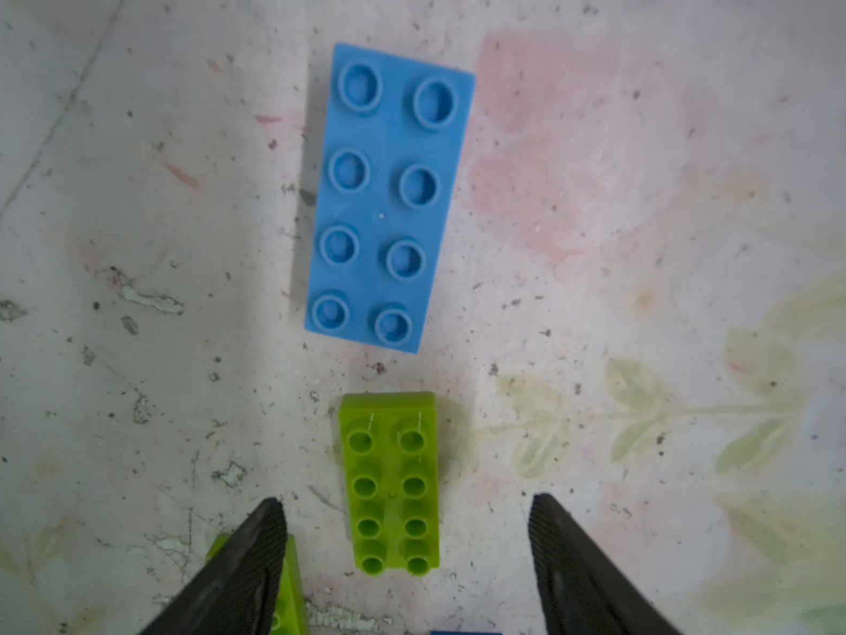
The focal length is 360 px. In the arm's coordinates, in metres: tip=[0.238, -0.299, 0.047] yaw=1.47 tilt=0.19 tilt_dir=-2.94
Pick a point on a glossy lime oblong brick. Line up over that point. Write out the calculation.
Glossy lime oblong brick: pixel (390, 484)
Where the gripper would land: (412, 460)
Error right in the image ≈ -0.008 m
Error up in the image ≈ -0.011 m
Image right, in the arm's axes = (cos(yaw), sin(yaw)) = (cos(1.47), sin(1.47)) = (0.101, 0.995)
Image up, in the arm's axes = (-sin(yaw), cos(yaw)) = (-0.995, 0.101)
Move = error right × image right + error up × image up = -0.008 × (0.101, 0.995) + (-0.011) × (-0.995, 0.101) = (0.010, -0.009) m
Goal = tip + move = (0.238, -0.299) + (0.010, -0.009) = (0.248, -0.308) m
Length of the move = √(0.010² + (-0.009)²) = 0.013 m
Lined up to begin with (within 0.02 m)? 0.013 < 0.02, so yes
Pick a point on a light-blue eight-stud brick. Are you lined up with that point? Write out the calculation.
Light-blue eight-stud brick: pixel (387, 194)
Where the gripper would land: (412, 460)
Error right in the image ≈ -0.005 m
Error up in the image ≈ 0.077 m
Image right, in the arm's axes = (cos(yaw), sin(yaw)) = (cos(1.47), sin(1.47)) = (0.101, 0.995)
Image up, in the arm's axes = (-sin(yaw), cos(yaw)) = (-0.995, 0.101)
Move = error right × image right + error up × image up = -0.005 × (0.101, 0.995) + 0.077 × (-0.995, 0.101) = (-0.077, 0.003) m
Goal = tip + move = (0.238, -0.299) + (-0.077, 0.003) = (0.161, -0.296) m
Length of the move = √((-0.077)² + 0.003²) = 0.077 m
Lined up (within 0.02 m)? 0.077 ≥ 0.02, so no
